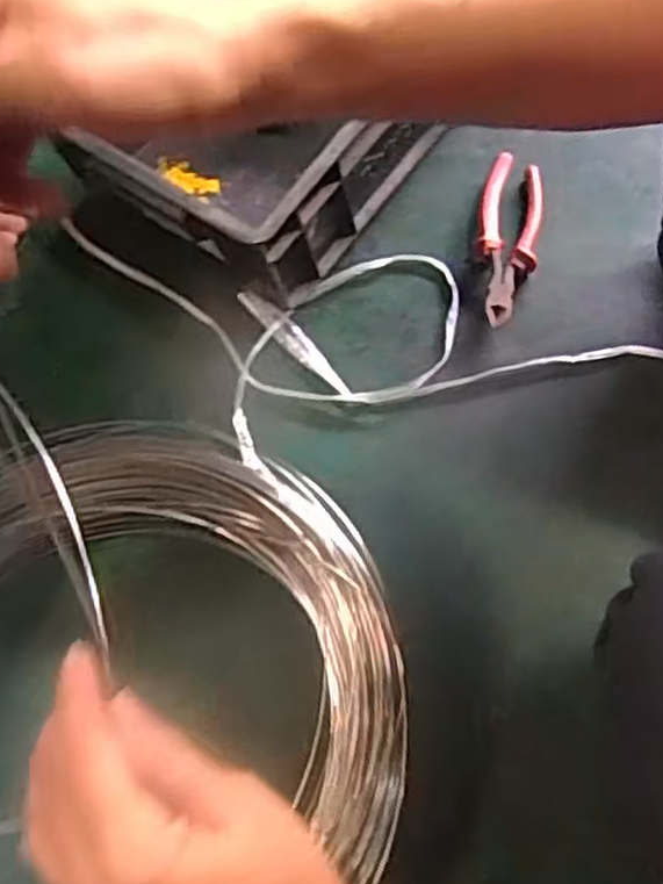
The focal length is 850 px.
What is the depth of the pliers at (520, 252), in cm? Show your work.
Edge pixels: (514, 156), (490, 326)
Real size across the view ~ 14.8 cm
Apparent size = sqrt((514 - 490)**2 + (326 - 156)**2) = 172 px
Distance = focal length * real size / apparent size = 850 * 14.8 / 172 = 73.1 cm
